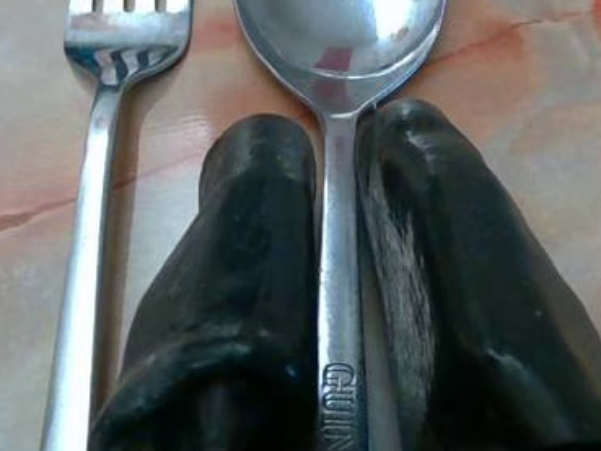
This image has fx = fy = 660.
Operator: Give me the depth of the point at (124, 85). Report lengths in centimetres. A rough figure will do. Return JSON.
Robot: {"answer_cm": 12}
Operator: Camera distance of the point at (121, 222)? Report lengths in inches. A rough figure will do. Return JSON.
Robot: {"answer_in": 4}
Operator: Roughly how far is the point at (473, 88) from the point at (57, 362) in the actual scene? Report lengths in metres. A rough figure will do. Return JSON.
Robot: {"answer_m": 0.09}
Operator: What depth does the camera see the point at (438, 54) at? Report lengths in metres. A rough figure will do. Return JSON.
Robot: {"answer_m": 0.13}
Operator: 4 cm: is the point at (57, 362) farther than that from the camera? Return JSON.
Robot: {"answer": true}
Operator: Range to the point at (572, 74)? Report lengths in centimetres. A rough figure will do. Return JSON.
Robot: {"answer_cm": 13}
